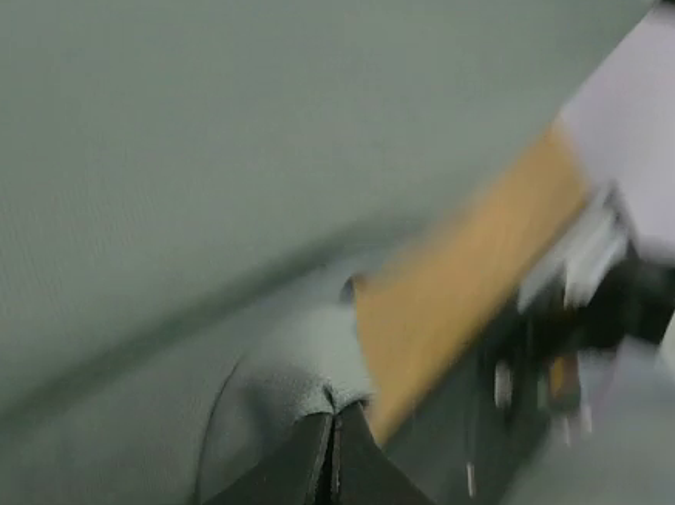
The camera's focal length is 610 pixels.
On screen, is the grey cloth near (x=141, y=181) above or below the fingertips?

above

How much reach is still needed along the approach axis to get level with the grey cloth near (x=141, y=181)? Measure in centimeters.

9.3

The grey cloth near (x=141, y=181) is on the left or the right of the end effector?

left

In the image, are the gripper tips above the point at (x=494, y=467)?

yes

